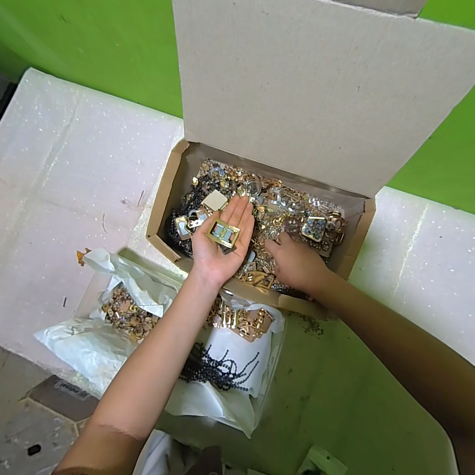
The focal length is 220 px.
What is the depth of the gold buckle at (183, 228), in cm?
41.4
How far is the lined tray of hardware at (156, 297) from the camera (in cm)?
40.6
